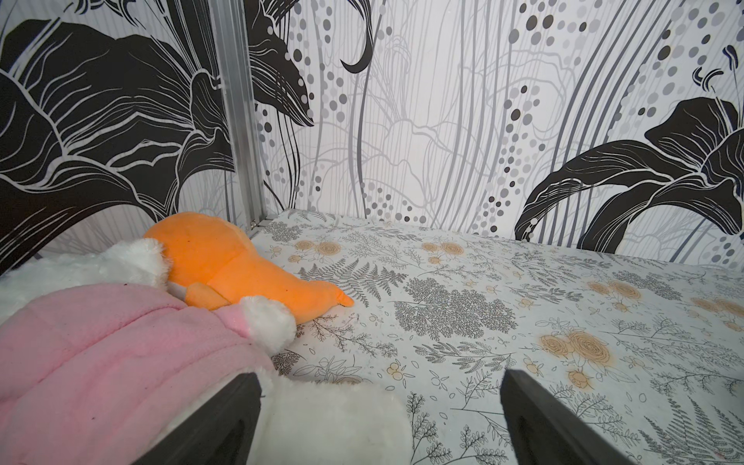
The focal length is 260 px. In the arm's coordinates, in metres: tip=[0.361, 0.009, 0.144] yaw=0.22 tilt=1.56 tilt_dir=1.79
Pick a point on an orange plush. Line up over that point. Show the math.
Orange plush: pixel (241, 274)
Spot straight below the gripper: below the image
Error right in the image: about -0.124 m
Error up in the image: about 0.150 m
Image right, in the arm's axes = (cos(yaw), sin(yaw)) = (cos(0.22), sin(0.22)) = (0.976, 0.218)
Image up, in the arm's axes = (-sin(yaw), cos(yaw)) = (-0.218, 0.976)
Move = error right * image right + error up * image up = -0.124 * (0.976, 0.218) + 0.150 * (-0.218, 0.976) = (-0.154, 0.119) m
Target = tip + move = (0.361, 0.009) + (-0.154, 0.119) = (0.207, 0.128) m
Distance to move = sqrt((-0.154)^2 + 0.119^2) = 0.195 m
Lined up before the move (within 0.02 m)? 0.195 >= 0.02, so no
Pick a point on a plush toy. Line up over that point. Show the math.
Plush toy: pixel (101, 341)
Spot straight below the gripper: below the image
Error right in the image: about -0.139 m
Error up in the image: about 0.035 m
Image right, in the arm's axes = (cos(yaw), sin(yaw)) = (cos(0.22), sin(0.22)) = (0.976, 0.218)
Image up, in the arm's axes = (-sin(yaw), cos(yaw)) = (-0.218, 0.976)
Move = error right * image right + error up * image up = -0.139 * (0.976, 0.218) + 0.035 * (-0.218, 0.976) = (-0.143, 0.004) m
Target = tip + move = (0.361, 0.009) + (-0.143, 0.004) = (0.218, 0.013) m
Distance to move = sqrt((-0.143)^2 + 0.004^2) = 0.143 m
Lined up before the move (within 0.02 m)? 0.143 >= 0.02, so no
